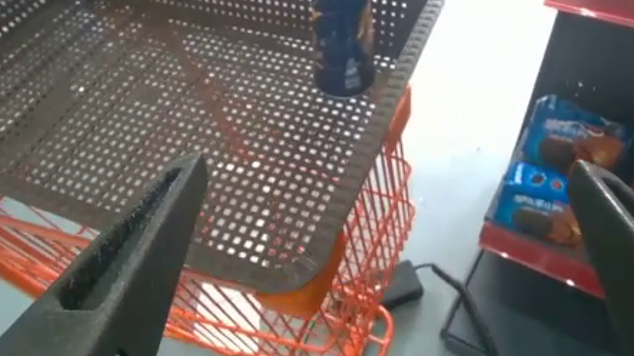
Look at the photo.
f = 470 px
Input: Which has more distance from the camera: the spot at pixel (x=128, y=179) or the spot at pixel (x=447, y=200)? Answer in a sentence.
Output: The more distant is the spot at pixel (x=447, y=200).
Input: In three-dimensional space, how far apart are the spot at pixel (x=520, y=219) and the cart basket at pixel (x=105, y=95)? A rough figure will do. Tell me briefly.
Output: Estimated: 553 millimetres.
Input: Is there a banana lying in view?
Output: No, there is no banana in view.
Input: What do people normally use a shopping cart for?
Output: It is used to carry goods while shopping in a store.
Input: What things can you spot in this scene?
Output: Shopping cart, dark blue can, blue snack packages, shelf, black cable, gripper fingers
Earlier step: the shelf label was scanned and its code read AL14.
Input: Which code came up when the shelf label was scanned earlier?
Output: AL14
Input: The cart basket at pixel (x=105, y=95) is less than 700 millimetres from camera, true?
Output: yes
